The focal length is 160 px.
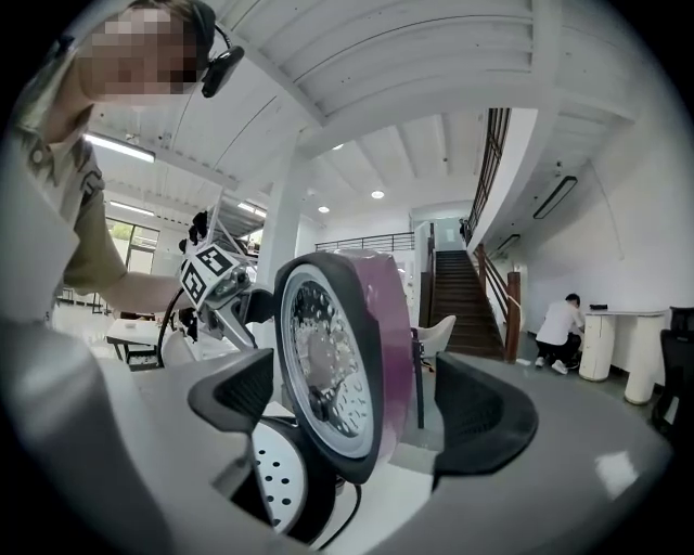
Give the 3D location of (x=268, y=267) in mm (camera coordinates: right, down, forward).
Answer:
(-670, -50, 1224)

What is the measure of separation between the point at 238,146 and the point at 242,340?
249.0 cm

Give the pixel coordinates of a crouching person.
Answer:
(561, 331)

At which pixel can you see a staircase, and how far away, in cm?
(466, 304), 302.7 cm

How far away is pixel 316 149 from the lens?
1421 mm

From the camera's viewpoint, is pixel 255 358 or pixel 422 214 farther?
pixel 422 214

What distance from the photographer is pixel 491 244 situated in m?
3.374

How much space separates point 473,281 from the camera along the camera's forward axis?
347.2cm

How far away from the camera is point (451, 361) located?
2.58 inches

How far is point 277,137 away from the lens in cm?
146.2

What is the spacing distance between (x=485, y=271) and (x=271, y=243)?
4.426 meters

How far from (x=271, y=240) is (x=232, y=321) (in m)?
1.218

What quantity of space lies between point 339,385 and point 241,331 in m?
0.166

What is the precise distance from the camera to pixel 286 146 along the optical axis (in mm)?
1474

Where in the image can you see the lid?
[343, 362]

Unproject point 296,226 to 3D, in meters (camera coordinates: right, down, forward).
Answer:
(-0.520, -0.447, 1.458)

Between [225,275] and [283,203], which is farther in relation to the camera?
[283,203]

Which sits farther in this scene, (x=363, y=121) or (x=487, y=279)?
(x=487, y=279)

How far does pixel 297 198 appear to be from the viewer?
1.457 metres

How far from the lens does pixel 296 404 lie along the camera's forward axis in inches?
8.51
